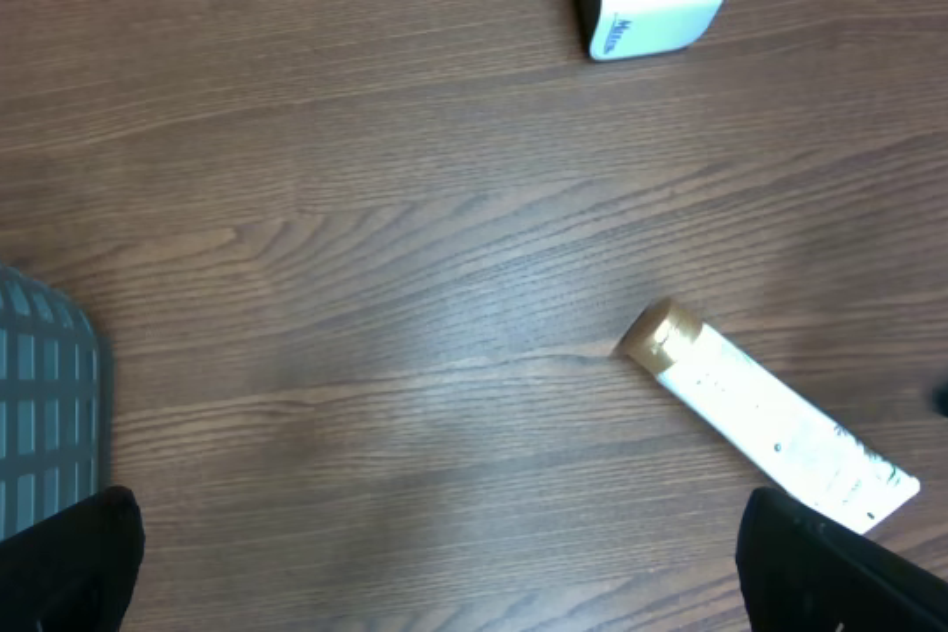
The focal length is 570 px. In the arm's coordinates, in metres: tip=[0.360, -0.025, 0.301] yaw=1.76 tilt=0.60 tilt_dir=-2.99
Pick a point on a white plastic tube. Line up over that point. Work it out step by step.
White plastic tube: pixel (838, 476)
Spot straight below the gripper: (412, 430)
Gap right in the picture ≈ 0.264 m
Gap up in the picture ≈ -0.023 m
Picture right, in the arm's axes = (cos(yaw), sin(yaw)) = (cos(1.76), sin(1.76)) = (-0.188, 0.982)
Picture up, in the arm's axes = (-sin(yaw), cos(yaw)) = (-0.982, -0.188)
Move = gap right · picture right + gap up · picture up = 0.264 · (-0.188, 0.982) + (-0.023) · (-0.982, -0.188) = (-0.027, 0.264) m
Target = tip + move = (0.360, -0.025) + (-0.027, 0.264) = (0.333, 0.239) m
Length of the move = √((-0.027)² + 0.264²) = 0.265 m
Lined up before moving (within 0.02 m)? 0.265 ≥ 0.02, so no
